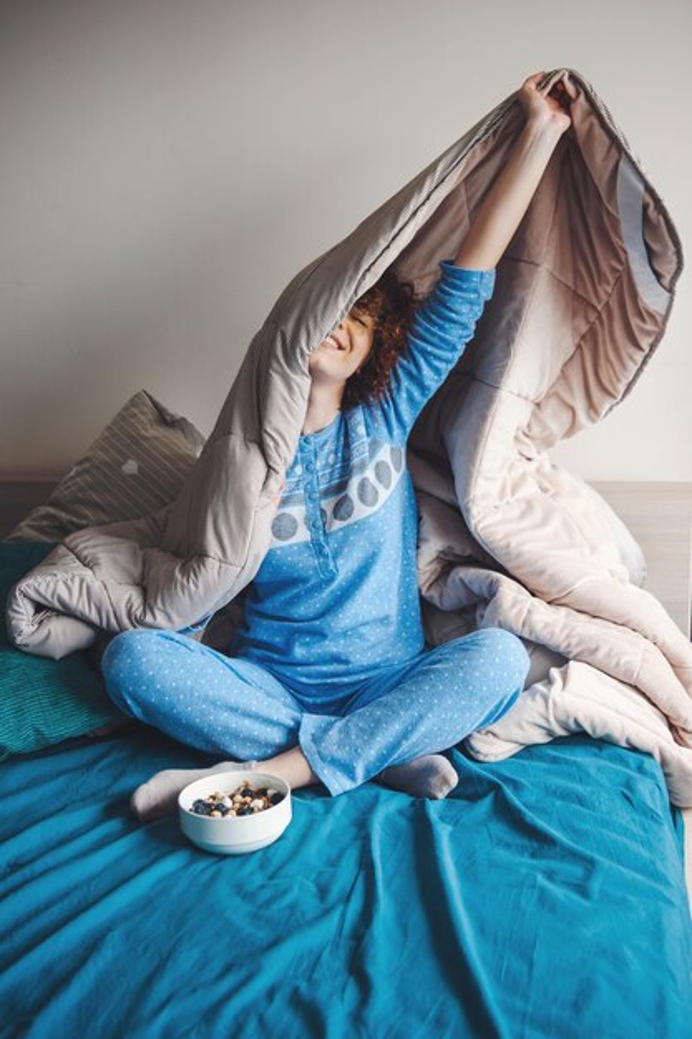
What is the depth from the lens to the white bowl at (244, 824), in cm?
115.3
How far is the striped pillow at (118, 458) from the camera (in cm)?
188.0
